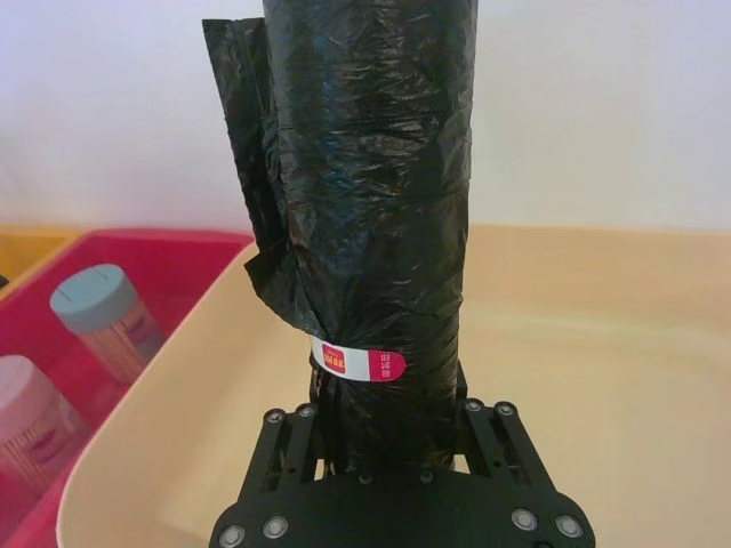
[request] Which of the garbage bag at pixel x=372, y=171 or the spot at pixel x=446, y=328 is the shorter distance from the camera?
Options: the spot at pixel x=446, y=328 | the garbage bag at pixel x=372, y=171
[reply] the garbage bag at pixel x=372, y=171
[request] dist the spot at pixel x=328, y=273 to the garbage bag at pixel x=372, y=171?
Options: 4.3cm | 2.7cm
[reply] 2.7cm
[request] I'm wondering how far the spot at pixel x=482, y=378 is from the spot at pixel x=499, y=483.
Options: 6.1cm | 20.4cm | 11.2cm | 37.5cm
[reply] 20.4cm
